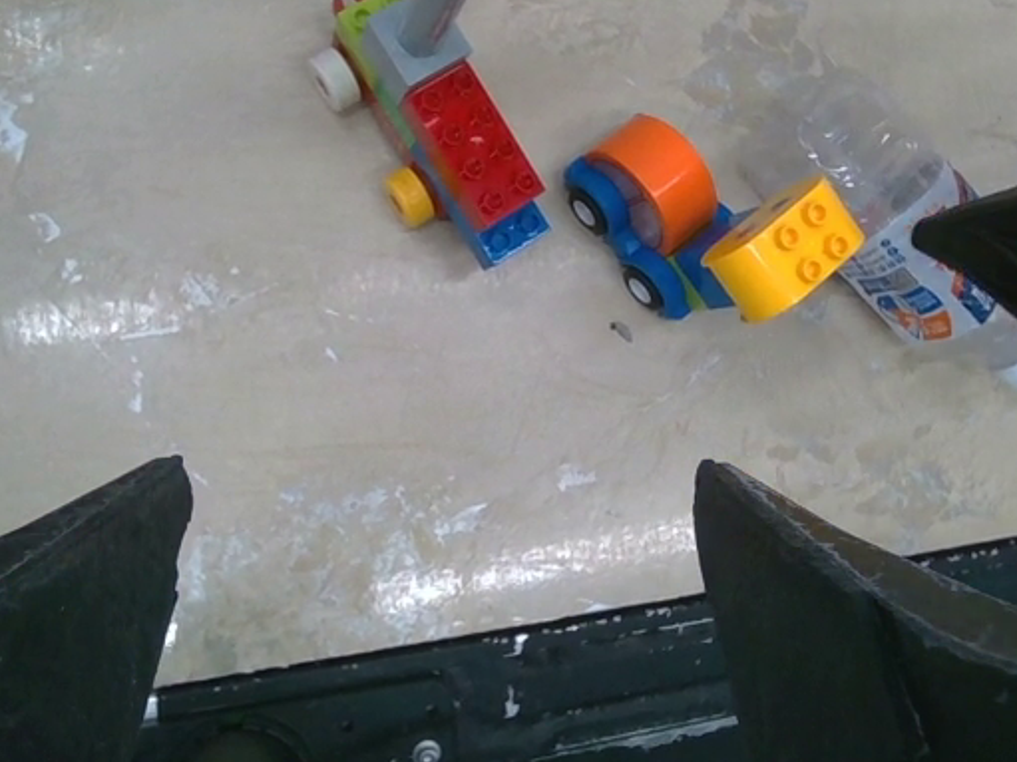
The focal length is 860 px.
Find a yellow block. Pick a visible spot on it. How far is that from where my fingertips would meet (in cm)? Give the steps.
Where the fingertips would meet: at (440, 476), depth ≈ 14.8 cm
Yellow block: at (799, 237), depth ≈ 33.1 cm
Forward = object depth - fingertip depth = 33.1 - 14.8 = 18.3 cm
Right of the fingertips ≈ 12.9 cm
Down from the fingertips ≈ -6.2 cm
Total distance = √(forward² + right² + down²) = √(18.3² + 12.9² + (-6.2)²) = 23.2 cm
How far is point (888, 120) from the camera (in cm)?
45.6
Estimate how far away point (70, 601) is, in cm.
9.8
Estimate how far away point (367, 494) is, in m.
0.406
